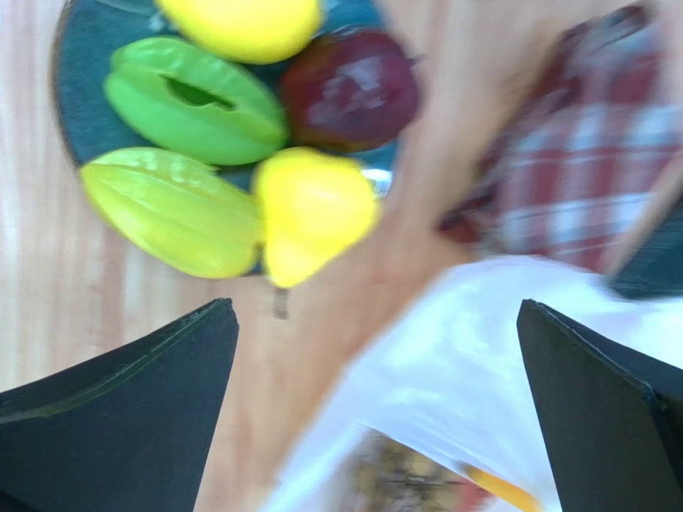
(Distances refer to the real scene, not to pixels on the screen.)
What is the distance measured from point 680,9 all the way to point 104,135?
57.5cm

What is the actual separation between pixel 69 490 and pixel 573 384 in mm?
96

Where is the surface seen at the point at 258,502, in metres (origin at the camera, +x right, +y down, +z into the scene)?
(-0.068, 0.204, 0.413)

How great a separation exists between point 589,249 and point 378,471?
30.6 cm

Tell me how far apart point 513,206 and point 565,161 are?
7.9 centimetres

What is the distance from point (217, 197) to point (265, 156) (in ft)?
0.14

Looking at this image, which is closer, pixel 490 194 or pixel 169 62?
pixel 169 62

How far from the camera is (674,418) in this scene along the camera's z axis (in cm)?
6.8

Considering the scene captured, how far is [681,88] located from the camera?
0.53 m

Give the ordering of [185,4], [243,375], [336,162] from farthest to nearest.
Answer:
[243,375] > [336,162] > [185,4]

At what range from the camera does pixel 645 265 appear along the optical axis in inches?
6.91

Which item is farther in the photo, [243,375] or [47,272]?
[243,375]

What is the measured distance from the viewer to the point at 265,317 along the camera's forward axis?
0.37 metres

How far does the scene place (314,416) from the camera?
0.42 m

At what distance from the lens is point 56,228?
296 mm

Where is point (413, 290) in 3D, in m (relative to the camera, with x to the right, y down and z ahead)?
(0.064, 0.030, 0.428)

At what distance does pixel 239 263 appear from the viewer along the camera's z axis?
0.927 ft

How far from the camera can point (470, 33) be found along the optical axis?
0.39 metres

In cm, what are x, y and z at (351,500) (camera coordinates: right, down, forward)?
(1.0, 22.9, 46.1)

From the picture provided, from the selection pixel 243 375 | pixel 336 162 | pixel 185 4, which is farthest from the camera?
pixel 243 375

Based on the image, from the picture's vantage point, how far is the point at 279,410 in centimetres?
39.8

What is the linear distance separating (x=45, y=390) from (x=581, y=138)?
458mm

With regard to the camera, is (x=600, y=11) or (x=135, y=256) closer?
(x=135, y=256)
